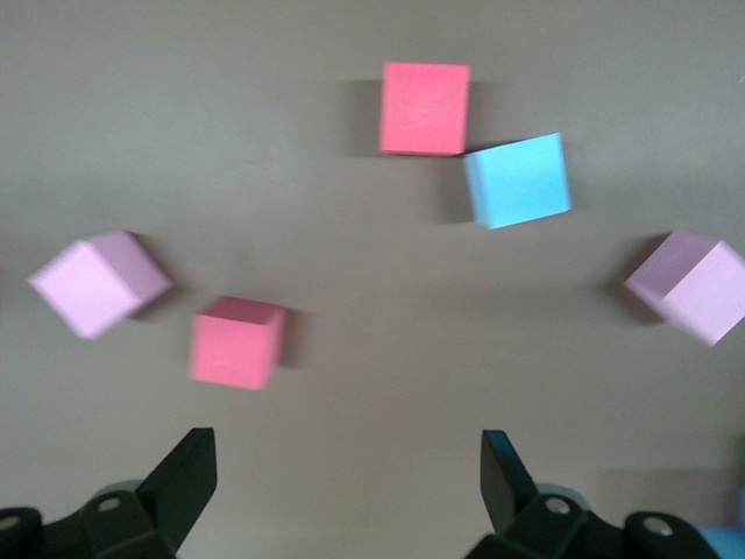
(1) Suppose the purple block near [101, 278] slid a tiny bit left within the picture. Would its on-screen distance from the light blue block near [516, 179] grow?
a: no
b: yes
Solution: b: yes
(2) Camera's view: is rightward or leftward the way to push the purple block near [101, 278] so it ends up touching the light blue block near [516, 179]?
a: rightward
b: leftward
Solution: a: rightward
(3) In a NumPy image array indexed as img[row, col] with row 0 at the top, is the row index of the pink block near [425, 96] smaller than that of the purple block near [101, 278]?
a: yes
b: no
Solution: a: yes
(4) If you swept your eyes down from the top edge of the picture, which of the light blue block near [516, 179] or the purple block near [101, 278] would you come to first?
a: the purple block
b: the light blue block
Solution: b: the light blue block
